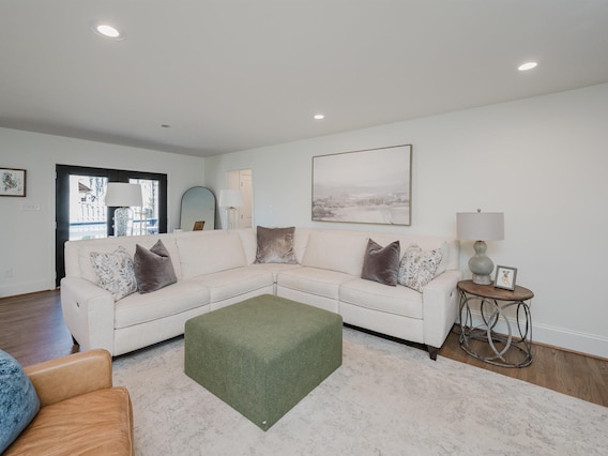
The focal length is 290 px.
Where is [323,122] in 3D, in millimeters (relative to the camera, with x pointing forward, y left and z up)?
(3735, -250, 1350)

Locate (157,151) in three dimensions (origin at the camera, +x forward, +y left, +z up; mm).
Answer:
(5624, 2847, 1489)

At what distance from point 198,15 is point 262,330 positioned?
198 cm

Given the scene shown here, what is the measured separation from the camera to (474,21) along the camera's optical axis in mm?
1701

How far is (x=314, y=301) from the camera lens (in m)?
3.27

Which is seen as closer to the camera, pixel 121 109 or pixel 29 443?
pixel 29 443

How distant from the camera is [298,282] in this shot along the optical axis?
11.2 ft

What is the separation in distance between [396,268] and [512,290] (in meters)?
0.99

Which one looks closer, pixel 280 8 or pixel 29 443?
pixel 29 443

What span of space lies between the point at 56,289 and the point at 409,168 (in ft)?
18.0

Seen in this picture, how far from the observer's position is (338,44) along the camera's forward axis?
6.40ft

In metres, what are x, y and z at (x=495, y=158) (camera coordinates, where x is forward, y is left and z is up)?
(3.08, -2.00, 0.72)

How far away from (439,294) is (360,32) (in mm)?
2070

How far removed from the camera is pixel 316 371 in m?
2.08

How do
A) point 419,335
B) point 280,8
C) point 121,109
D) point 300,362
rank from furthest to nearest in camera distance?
1. point 121,109
2. point 419,335
3. point 300,362
4. point 280,8

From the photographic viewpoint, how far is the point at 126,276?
2597mm

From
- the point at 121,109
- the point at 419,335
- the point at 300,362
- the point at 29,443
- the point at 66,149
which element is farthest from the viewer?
the point at 66,149

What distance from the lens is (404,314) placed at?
263 cm

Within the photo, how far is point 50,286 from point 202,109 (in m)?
3.77

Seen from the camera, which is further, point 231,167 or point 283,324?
point 231,167

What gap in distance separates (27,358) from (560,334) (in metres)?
4.78

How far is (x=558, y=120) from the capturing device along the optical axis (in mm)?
2748

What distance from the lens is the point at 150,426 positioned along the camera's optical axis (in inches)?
67.2
